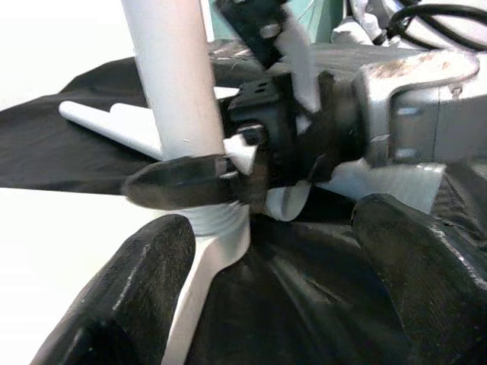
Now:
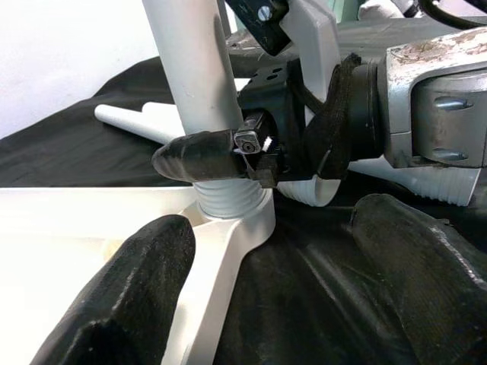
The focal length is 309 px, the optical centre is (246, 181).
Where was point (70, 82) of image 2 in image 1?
[33, 75]
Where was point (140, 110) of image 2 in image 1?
[108, 110]
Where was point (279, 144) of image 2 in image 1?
moved
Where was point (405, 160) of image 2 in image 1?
moved
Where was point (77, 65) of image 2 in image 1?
[42, 57]
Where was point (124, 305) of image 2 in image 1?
on the gripper
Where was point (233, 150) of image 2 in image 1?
moved
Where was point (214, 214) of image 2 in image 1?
hidden
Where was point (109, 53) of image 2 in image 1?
[79, 49]
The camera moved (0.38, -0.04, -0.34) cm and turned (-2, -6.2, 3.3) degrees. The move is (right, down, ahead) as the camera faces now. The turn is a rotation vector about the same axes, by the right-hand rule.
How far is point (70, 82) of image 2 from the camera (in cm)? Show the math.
Same point in image 1: (33, 75)
Lens distortion: small
Without the rotation = (33, 75) rotated by (2, 6.2, -3.3) degrees = (71, 81)
Shift in x = 71 - 70 = 1 px, too small to triangulate
Estimated depth ≈ 61.4 cm
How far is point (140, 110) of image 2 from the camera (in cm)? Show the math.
Same point in image 1: (108, 110)
Lens distortion: small
Without the rotation = (108, 110) rotated by (2, 6.2, -3.3) degrees = (142, 109)
Shift in x = 142 - 140 = 2 px, too small to triangulate
Estimated depth ≈ 42.0 cm
